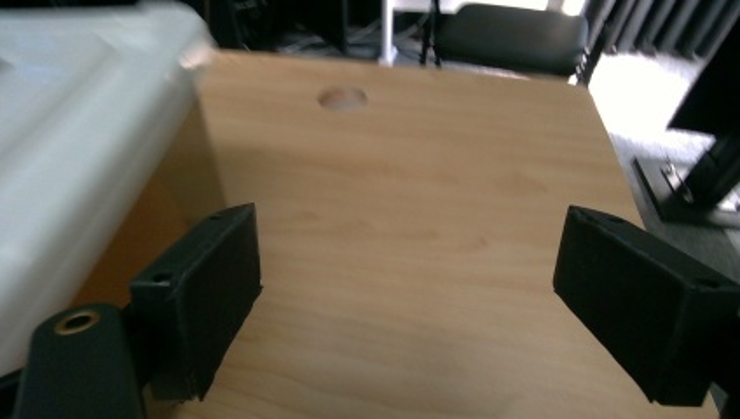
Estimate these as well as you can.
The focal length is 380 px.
Prompt: What depth does the camera see the spot at (615, 126) at? Measure in centimeters. Answer in a sentence.
Response: That's 144.5cm.

Prompt: From where the camera stands, is the spot at (372, 157) or the spot at (365, 391) closer? Answer in a sentence.
Response: That's the spot at (365, 391).

Prompt: The spot at (437, 100) is how far from the camera? Measure in centimeters. Answer in a sentence.
Response: That's 38.7cm.

Prompt: Camera distance of the spot at (739, 236)? Measure in centimeters. Tell me briefly.
Response: 105.7cm from the camera.

Prompt: what depth is the spot at (412, 18) at
Measure in centimeters. Tell me briefly.
Response: 188.9cm from the camera.

Prompt: Please tell me the depth of the spot at (397, 123) as seen from the camera. Measure in centimeters. Tell me briefly.
Response: About 35.9cm from the camera.

